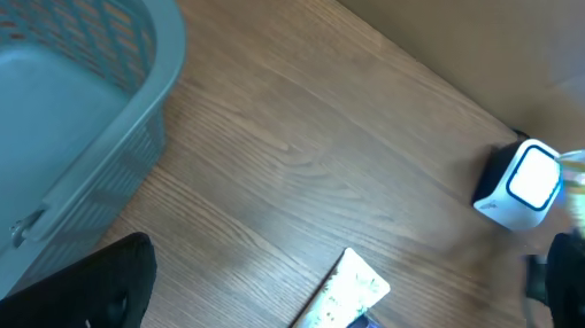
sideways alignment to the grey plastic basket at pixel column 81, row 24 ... Left 25 cm
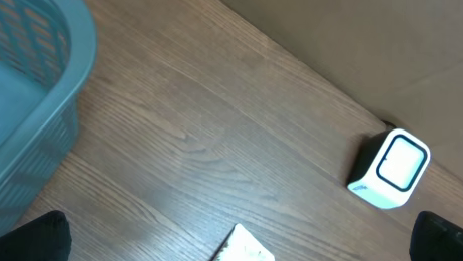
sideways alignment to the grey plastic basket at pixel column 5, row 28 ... Left 25 cm
